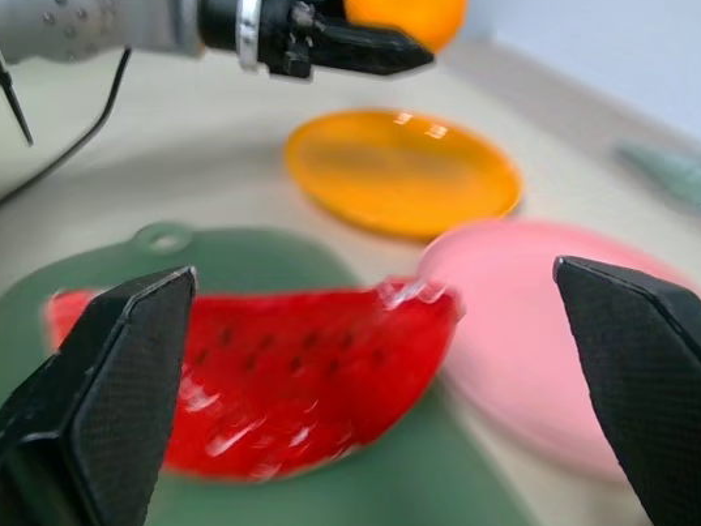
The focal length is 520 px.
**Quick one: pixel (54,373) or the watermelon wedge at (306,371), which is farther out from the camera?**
The watermelon wedge at (306,371) lies farther out.

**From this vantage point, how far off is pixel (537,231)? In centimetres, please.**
Estimated at 40 centimetres.

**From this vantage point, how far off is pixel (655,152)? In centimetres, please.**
Looks like 56 centimetres.

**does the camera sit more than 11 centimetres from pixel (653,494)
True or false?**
False

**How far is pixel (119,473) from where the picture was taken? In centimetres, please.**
Maybe 7 centimetres.

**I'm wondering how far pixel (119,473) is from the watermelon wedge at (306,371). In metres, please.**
Approximately 0.15 metres.

